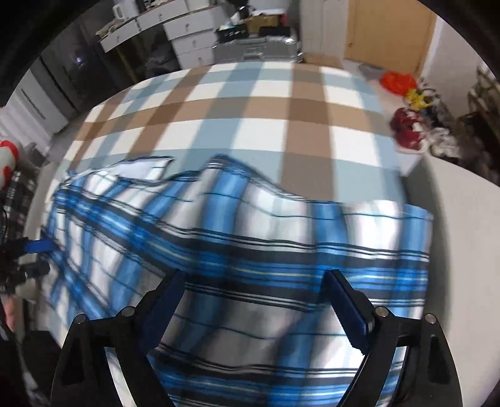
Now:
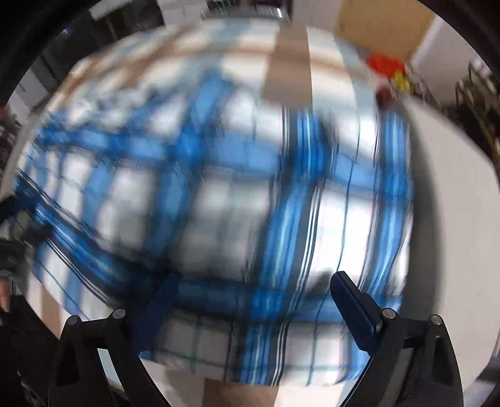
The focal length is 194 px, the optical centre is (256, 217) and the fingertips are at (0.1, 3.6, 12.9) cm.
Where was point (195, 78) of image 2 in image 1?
[209, 156]
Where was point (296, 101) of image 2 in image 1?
[315, 173]
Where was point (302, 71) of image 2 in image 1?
[321, 127]
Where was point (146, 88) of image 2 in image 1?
[159, 155]
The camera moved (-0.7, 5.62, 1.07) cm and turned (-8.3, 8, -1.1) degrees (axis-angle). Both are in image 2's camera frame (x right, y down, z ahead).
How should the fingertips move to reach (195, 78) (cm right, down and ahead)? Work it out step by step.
Same point in image 1: (209, 156)
Lens distortion: too large to triangulate
Depth by eye ~ 19.2 cm
Right of the camera ~ -7.8 cm
Down from the camera ~ -17.9 cm
Offset = (right, down, depth) - fingertips = (-7.8, -17.9, 19.2) - (0.1, 3.6, 12.9) = (-7.9, -21.5, 6.3) cm
Between the fingers? no
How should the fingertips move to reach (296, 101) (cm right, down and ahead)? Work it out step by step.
Same point in image 1: (315, 173)
Lens distortion: too large to triangulate
Depth by eye ~ 18.4 cm
Right of the camera ~ 4.5 cm
Down from the camera ~ -13.0 cm
Offset = (right, down, depth) - fingertips = (4.5, -13.0, 18.4) - (0.1, 3.6, 12.9) = (4.4, -16.6, 5.5) cm
Between the fingers? no
